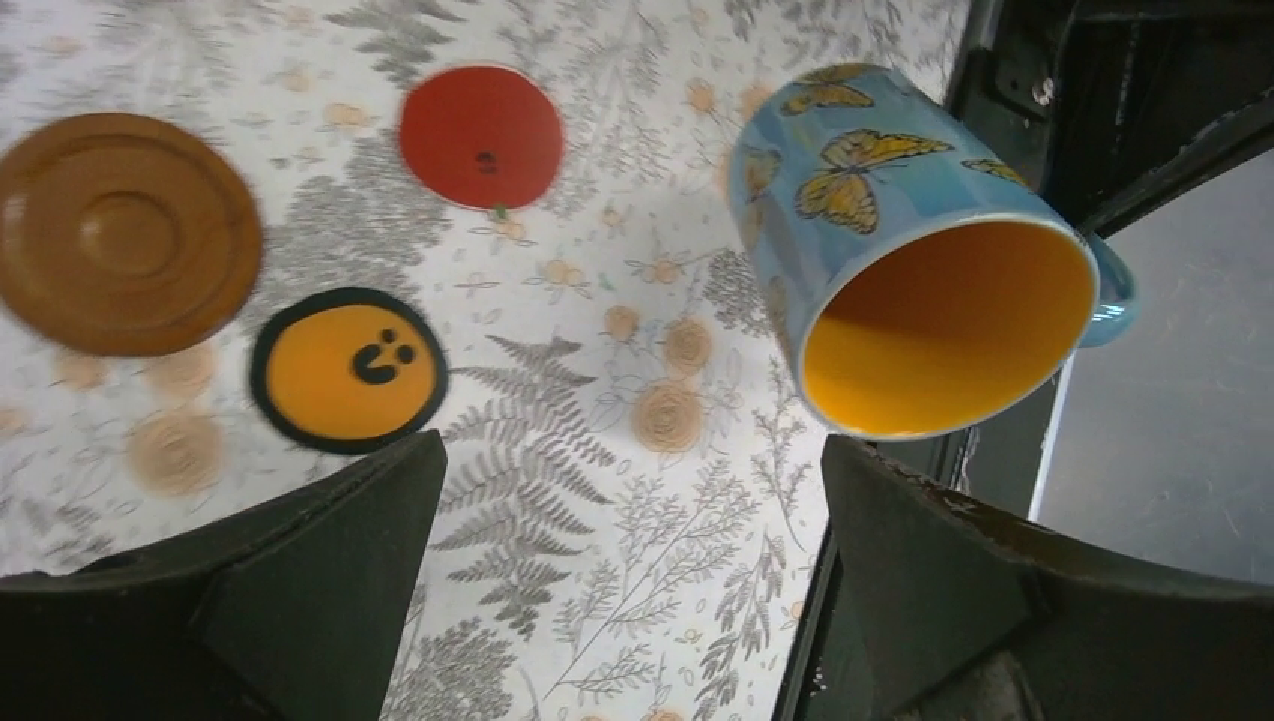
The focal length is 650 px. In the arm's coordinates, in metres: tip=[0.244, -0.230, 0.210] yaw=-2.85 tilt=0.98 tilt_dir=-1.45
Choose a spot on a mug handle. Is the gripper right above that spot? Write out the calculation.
Mug handle: pixel (1115, 289)
Where the gripper would land: (542, 434)
Error right in the picture ≈ 0.169 m
Error up in the picture ≈ 0.051 m
Picture right, in the arm's axes = (cos(yaw), sin(yaw)) = (cos(-2.85), sin(-2.85)) = (-0.958, -0.287)
Picture up, in the arm's axes = (-sin(yaw), cos(yaw)) = (0.287, -0.958)
Move = error right * picture right + error up * picture up = 0.169 * (-0.958, -0.287) + 0.051 * (0.287, -0.958) = (-0.147, -0.097) m
New position = tip + move = (0.244, -0.230) + (-0.147, -0.097) = (0.097, -0.327) m
Length of the move = sqrt((-0.147)^2 + (-0.097)^2) = 0.176 m
Lined up (within 0.02 m)? 0.176 >= 0.02, so no
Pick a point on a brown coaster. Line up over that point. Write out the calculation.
Brown coaster: pixel (123, 233)
Where the gripper would land: (542, 434)
Error right in the picture ≈ -0.191 m
Error up in the picture ≈ 0.090 m
Picture right, in the arm's axes = (cos(yaw), sin(yaw)) = (cos(-2.85), sin(-2.85)) = (-0.958, -0.287)
Picture up, in the arm's axes = (-sin(yaw), cos(yaw)) = (0.287, -0.958)
Move = error right * picture right + error up * picture up = -0.191 * (-0.958, -0.287) + 0.090 * (0.287, -0.958) = (0.209, -0.031) m
New position = tip + move = (0.244, -0.230) + (0.209, -0.031) = (0.453, -0.261) m
Length of the move = sqrt(0.209^2 + (-0.031)^2) = 0.211 m
Lined up before moving (within 0.02 m)? 0.211 >= 0.02, so no
